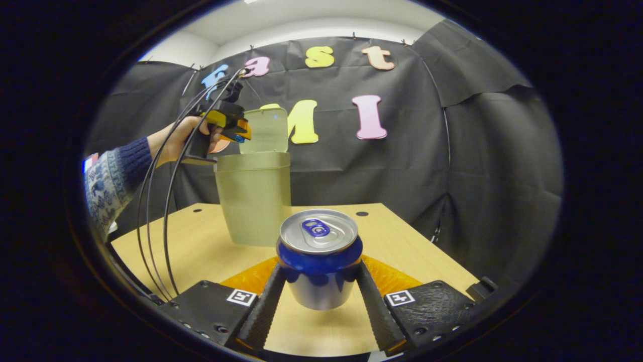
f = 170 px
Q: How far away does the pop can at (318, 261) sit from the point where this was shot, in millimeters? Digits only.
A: 92
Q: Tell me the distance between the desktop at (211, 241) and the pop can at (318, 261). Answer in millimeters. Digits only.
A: 509
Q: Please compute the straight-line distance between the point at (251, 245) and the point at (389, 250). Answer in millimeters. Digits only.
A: 401
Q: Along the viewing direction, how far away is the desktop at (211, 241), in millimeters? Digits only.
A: 406
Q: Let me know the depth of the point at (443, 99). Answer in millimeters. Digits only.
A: 593
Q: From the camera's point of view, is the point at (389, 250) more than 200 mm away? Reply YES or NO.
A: YES
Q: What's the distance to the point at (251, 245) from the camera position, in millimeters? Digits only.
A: 422
